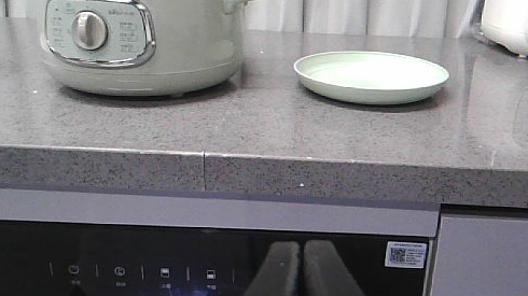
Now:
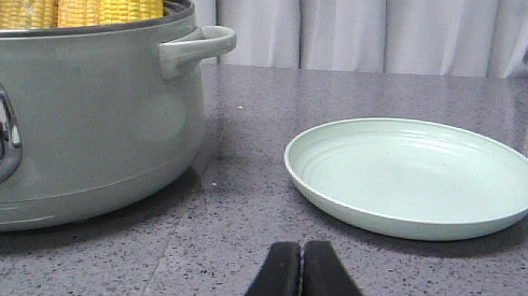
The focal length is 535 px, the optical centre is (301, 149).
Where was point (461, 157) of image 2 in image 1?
[406, 71]
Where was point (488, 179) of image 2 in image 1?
[420, 80]
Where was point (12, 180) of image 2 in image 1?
[150, 61]
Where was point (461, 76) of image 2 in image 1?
[424, 37]
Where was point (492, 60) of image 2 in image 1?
[448, 25]
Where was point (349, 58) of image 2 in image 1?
[340, 24]
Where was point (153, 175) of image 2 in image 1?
[219, 69]
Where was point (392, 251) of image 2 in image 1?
[356, 109]
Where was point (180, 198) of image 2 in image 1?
[231, 90]
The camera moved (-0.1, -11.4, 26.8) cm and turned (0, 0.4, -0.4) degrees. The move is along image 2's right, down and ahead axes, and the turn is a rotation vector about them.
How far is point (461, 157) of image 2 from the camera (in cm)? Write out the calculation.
Match in image 1: (406, 71)
Lens distortion: small
Without the rotation = (406, 71) rotated by (0, -0.4, 0.4) degrees = (403, 72)
Disparity in y = 72 − 157 = -85 px
Pixels from centre = 72 − 149 = -77 px
Depth = (focal length × move down − pixels from centre × move ahead) ÷ disparity = (535 × (-11.4) − (-77) × 26.8) ÷ (-85) = (-6099 − (-2063.6)) ÷ (-85) = -4035.4 ÷ (-85) = 47.5 cm
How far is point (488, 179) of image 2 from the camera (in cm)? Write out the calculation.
Match in image 1: (420, 80)
Lens distortion: small
Without the rotation = (420, 80) rotated by (0, -0.4, 0.4) degrees = (417, 81)
Disparity in y = 81 − 179 = -98 px
Pixels from centre = 81 − 149 = -68 px
Depth = (focal length × move down − pixels from centre × move ahead) ÷ disparity = (535 × (-11.4) − (-68) × 26.8) ÷ (-98) = (-6099 − (-1822.4)) ÷ (-98) = -4276.6 ÷ (-98) = 43.6 cm
